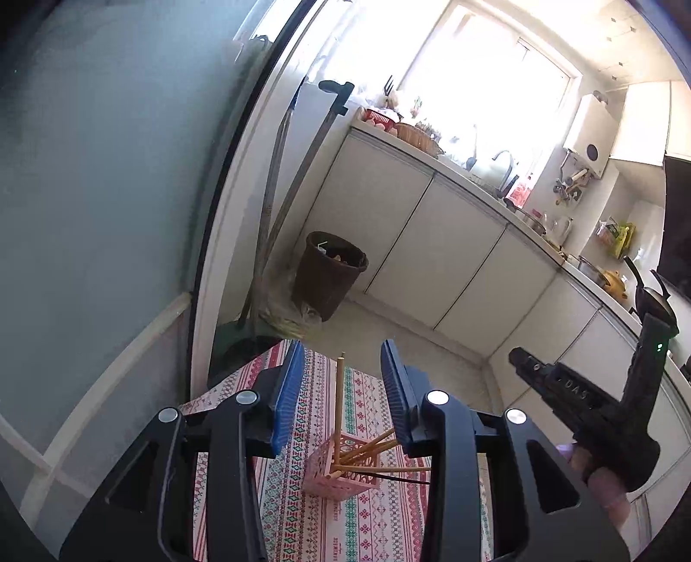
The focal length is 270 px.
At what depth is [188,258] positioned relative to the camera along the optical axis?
0.260 meters

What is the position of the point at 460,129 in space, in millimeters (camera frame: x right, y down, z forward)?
(740, -983, 1396)

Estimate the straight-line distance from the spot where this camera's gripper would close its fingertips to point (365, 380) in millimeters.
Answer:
472

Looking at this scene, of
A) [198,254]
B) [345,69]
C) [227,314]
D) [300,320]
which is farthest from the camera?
[300,320]

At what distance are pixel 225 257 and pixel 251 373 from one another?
0.251 meters

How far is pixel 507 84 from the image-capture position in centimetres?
118.2

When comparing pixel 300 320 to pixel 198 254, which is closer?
pixel 198 254

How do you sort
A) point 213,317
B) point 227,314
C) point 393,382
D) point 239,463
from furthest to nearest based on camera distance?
point 227,314, point 213,317, point 393,382, point 239,463

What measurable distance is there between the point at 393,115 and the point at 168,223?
1.232 m

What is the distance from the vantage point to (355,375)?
0.565 m

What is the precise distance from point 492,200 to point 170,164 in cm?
115.7

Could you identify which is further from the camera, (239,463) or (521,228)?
(521,228)

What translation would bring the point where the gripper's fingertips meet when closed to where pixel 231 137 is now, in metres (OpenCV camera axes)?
(-0.104, -0.168, 0.072)

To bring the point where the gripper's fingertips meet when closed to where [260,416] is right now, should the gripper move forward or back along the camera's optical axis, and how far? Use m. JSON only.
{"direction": "back", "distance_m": 0.062}

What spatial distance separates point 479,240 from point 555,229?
0.792 meters

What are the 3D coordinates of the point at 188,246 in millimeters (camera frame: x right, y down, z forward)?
(-167, -38, 247)

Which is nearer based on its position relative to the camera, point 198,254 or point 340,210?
point 198,254

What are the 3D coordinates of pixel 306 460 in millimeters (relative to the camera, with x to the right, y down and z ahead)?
(-62, 286, 355)

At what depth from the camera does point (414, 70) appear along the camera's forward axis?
51.93 inches

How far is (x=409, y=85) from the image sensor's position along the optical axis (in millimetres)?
1374

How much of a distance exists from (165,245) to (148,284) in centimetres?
4.1

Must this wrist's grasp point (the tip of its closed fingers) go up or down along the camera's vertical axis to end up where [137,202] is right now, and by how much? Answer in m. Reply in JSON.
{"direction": "up", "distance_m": 0.093}

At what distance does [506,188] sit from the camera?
4.386 feet

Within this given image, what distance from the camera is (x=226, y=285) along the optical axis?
2.120 ft

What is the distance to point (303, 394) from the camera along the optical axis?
0.466m

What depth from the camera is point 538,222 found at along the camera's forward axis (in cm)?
112.1

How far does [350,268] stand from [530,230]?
0.854m
